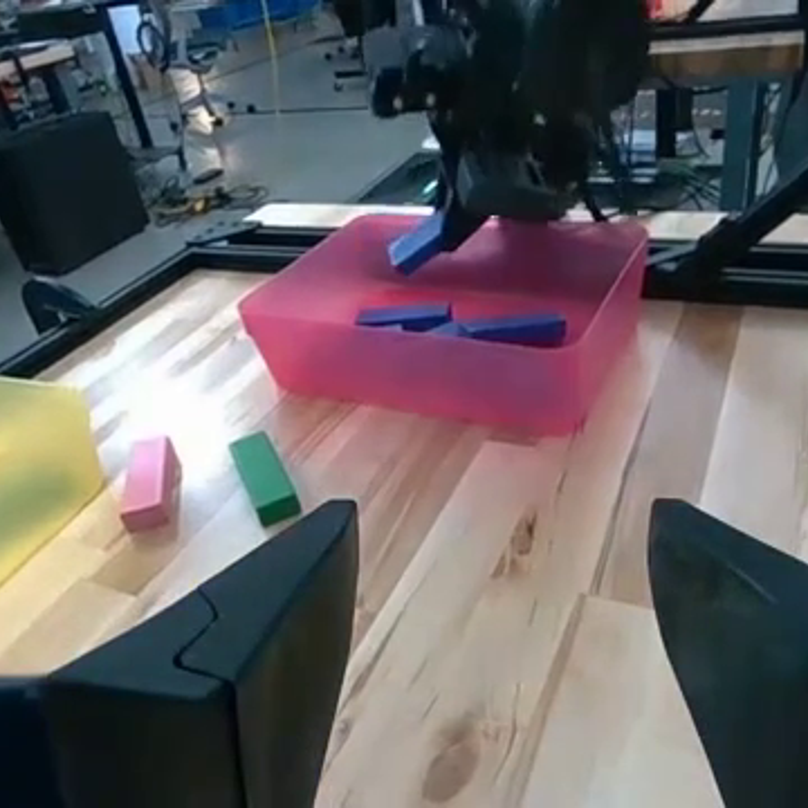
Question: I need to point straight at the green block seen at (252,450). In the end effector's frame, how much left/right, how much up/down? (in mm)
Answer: 133 millimetres left, 125 millimetres down

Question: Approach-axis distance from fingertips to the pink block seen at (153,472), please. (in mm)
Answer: 318 millimetres

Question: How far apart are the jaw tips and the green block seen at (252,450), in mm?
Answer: 374 millimetres

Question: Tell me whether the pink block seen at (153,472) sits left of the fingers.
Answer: yes

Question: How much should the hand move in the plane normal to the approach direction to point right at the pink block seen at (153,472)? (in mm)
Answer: 195 millimetres left, 137 millimetres down

